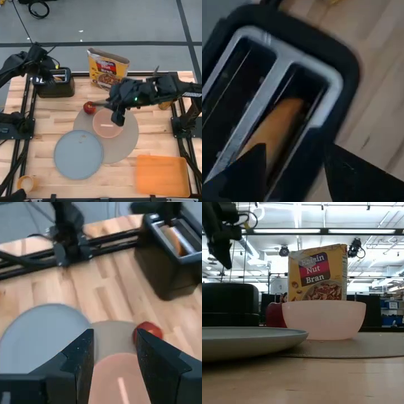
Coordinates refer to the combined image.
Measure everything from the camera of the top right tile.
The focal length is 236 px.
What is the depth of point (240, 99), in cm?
17.4
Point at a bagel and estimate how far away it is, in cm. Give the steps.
Pixel: (277, 127)
Edges: (259, 124), (287, 140)
Span in pixels = √((287 - 259)² + (140 - 124)²) = 32 px
True span ≈ 2.2 cm
Distance = focal length × true span / span in pixels = 236 × 2.2 / 32 = 16.2 cm
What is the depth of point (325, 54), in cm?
16.1
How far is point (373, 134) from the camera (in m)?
0.304
